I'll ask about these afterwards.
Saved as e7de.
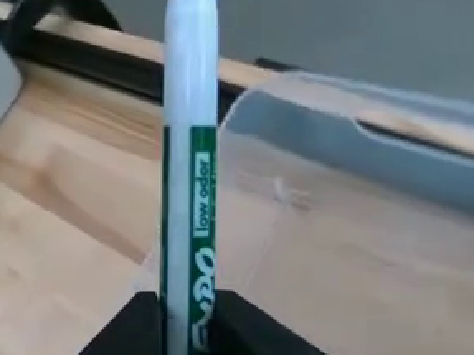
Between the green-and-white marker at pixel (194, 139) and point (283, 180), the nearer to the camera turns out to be the green-and-white marker at pixel (194, 139).
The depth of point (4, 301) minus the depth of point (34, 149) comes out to -0.05 m.
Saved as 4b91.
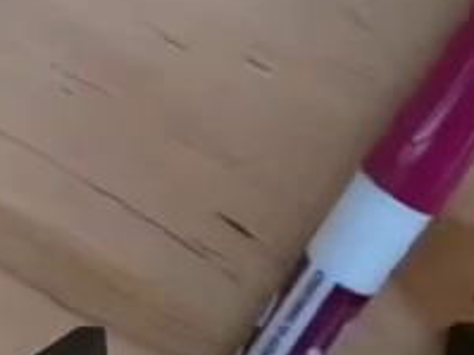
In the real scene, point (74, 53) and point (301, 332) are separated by 0.05 m, point to point.
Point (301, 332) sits 0.09 m from the camera.
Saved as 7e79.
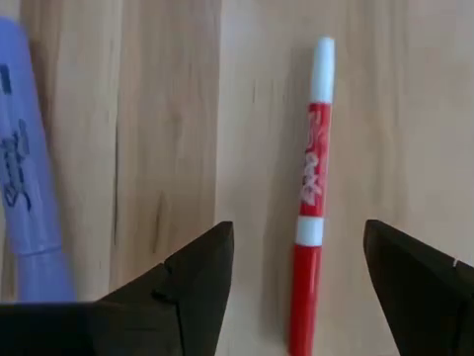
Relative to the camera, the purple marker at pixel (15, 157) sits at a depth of 0.13 m.
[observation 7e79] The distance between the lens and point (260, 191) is 0.14 m.
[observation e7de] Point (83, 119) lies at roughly 0.36 m from the camera.
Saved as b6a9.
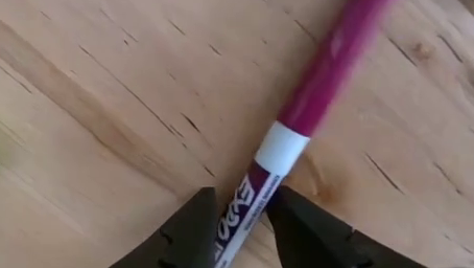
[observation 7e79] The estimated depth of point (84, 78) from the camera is 0.15 m.
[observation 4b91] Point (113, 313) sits 0.11 m from the camera.
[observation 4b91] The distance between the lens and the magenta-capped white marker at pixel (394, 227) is 0.09 m.
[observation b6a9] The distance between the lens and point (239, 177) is 0.10 m.
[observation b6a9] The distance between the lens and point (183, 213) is 0.08 m.
